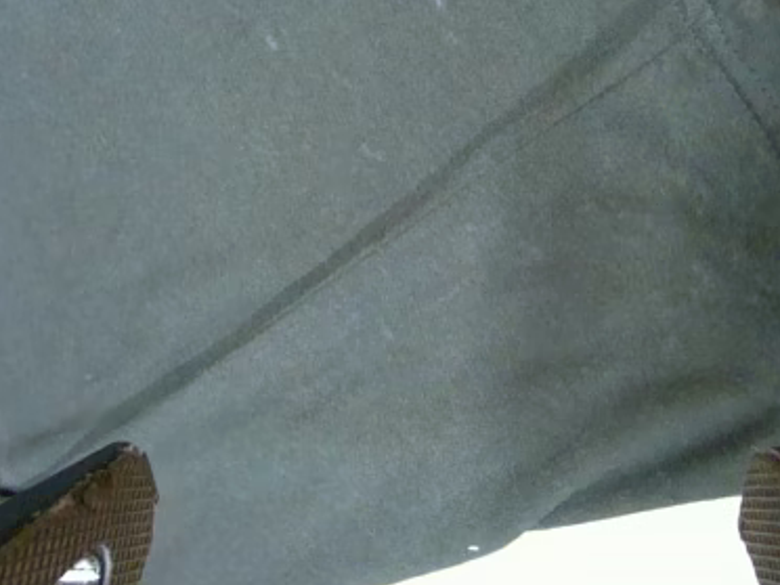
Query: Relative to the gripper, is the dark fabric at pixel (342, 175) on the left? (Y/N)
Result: Y
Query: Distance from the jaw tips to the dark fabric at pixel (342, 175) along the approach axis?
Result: Approx. 5.5 inches
